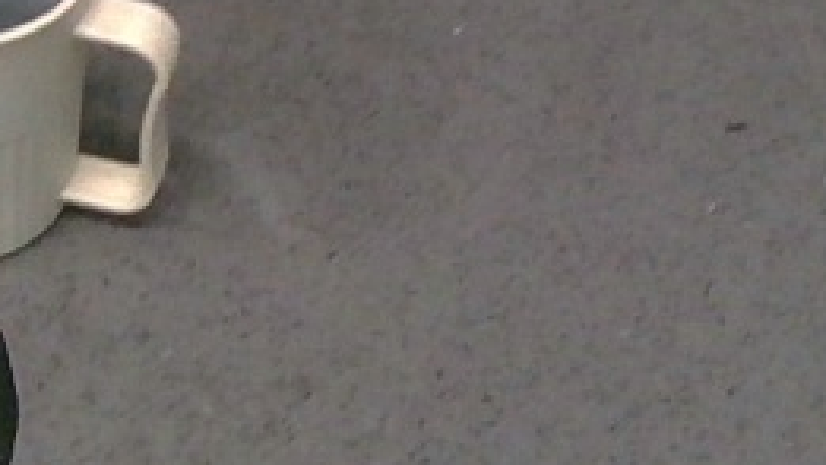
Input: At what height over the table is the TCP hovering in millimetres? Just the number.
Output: 235
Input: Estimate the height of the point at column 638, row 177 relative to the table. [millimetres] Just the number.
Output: 0
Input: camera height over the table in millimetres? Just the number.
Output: 317
